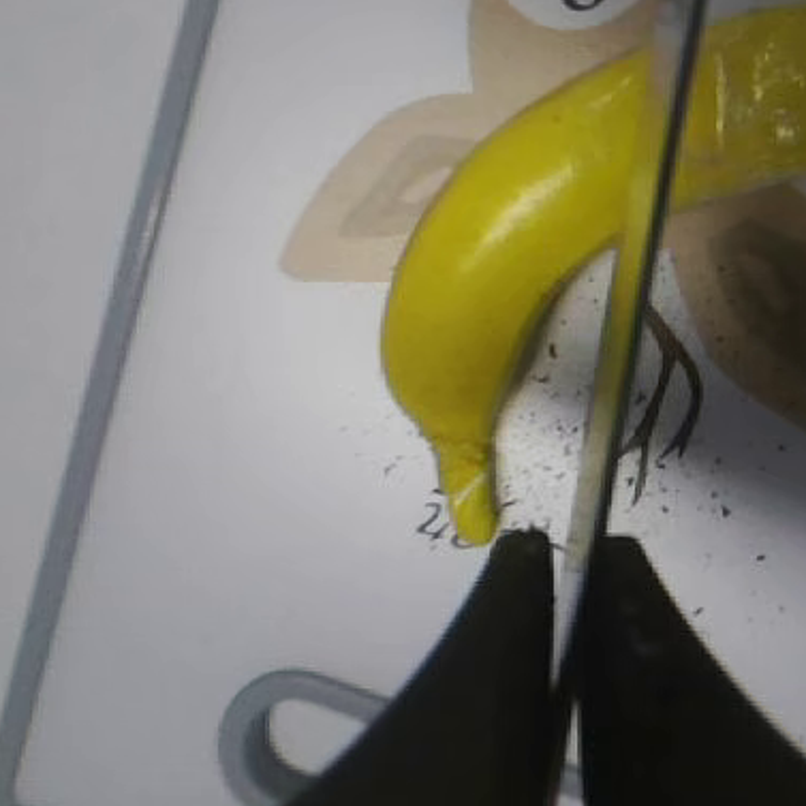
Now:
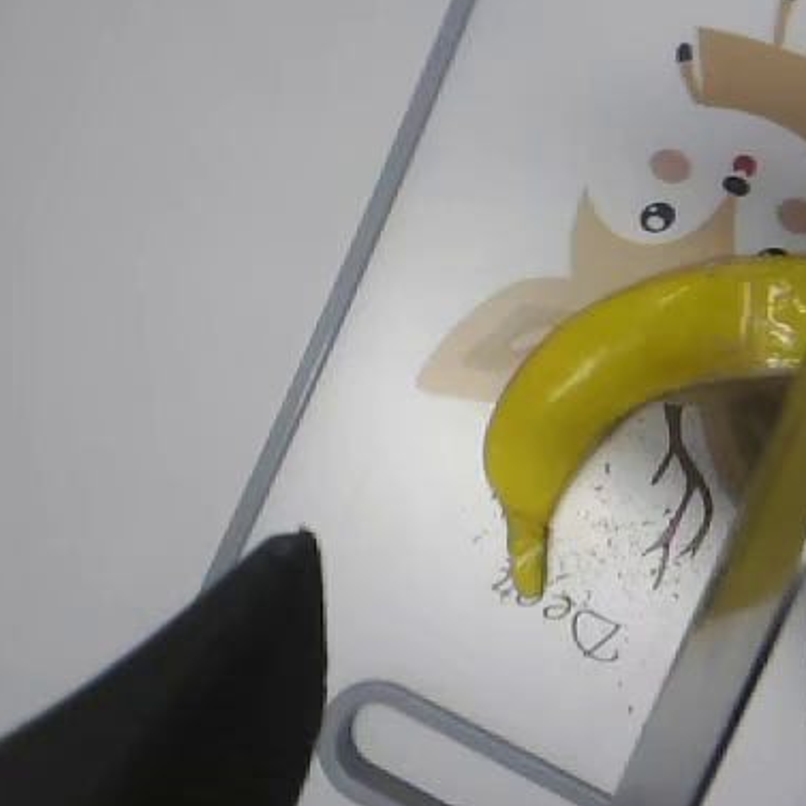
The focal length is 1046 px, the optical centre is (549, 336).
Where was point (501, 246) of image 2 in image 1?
[369, 60]
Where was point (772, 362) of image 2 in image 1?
[767, 168]
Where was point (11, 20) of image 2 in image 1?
out of view
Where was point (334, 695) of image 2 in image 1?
[232, 697]
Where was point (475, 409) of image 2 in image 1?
[364, 294]
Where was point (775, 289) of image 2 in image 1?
[759, 59]
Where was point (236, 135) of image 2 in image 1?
out of view
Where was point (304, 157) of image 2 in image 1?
out of view
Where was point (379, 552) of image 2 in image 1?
[263, 501]
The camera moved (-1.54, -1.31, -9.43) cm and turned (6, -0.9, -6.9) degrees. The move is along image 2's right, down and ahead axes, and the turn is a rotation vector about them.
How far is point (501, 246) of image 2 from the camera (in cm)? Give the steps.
In image 1: (369, 60)
Lens distortion: small
Corrected for the turn = (369, 60) rotated by (-6, 0.9, 6.9) degrees = (417, 157)
Shift in y = 157 − 246 = -89 px
Pixels from centre = 157 − 336 = -179 px
Depth = (focal length × move down − pixels from centre × move ahead) ÷ shift = (1046 × (-1.31) − (-179) × (-9.43)) ÷ (-89) = (-1370.26 − 1687.97) ÷ (-89) = -3058.23 ÷ (-89) = 34.4 cm
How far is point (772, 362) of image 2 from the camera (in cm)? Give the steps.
In image 1: (767, 168)
Lens distortion: small
Corrected for the turn = (767, 168) rotated by (-6, 0.9, 6.9) degrees = (794, 306)
Shift in y = 306 − 362 = -56 px
Pixels from centre = 306 − 336 = -30 px
Depth = (focal length × move down − pixels from centre × move ahead) ÷ shift = (1046 × (-1.31) − (-30) × (-9.43)) ÷ (-56) = (-1370.26 − 282.9) ÷ (-56) = -1653.16 ÷ (-56) = 29.5 cm
